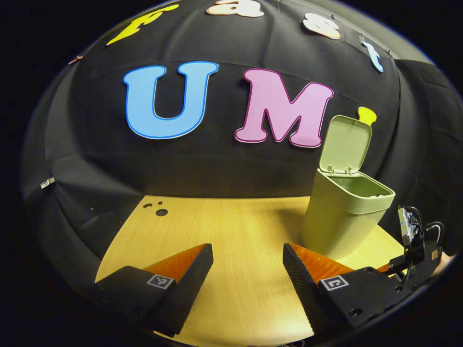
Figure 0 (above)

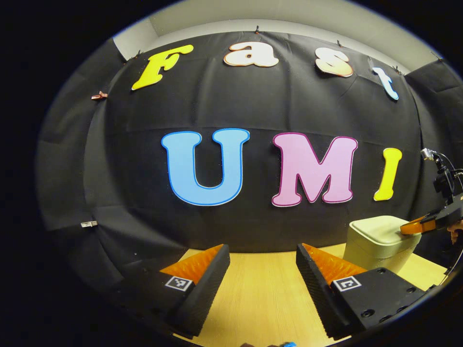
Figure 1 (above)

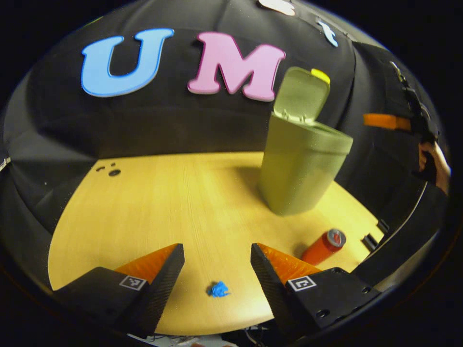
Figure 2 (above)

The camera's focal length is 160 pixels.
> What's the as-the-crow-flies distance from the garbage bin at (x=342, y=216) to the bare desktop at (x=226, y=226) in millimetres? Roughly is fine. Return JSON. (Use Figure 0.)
{"answer_mm": 398}
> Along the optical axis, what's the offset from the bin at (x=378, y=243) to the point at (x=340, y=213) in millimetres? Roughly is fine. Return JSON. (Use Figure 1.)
{"answer_mm": 342}
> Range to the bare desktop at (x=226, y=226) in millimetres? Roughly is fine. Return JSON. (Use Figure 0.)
{"answer_mm": 544}
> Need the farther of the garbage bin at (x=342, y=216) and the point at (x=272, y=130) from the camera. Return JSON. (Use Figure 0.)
{"answer": "point at (x=272, y=130)"}
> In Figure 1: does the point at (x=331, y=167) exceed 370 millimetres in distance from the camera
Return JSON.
{"answer": true}
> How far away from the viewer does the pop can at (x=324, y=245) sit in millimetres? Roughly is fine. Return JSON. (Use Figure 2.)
{"answer_mm": 238}
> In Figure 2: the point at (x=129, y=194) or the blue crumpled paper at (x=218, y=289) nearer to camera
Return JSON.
{"answer": "blue crumpled paper at (x=218, y=289)"}
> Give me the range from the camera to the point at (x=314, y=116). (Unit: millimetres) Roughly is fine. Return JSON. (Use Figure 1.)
{"answer_mm": 499}
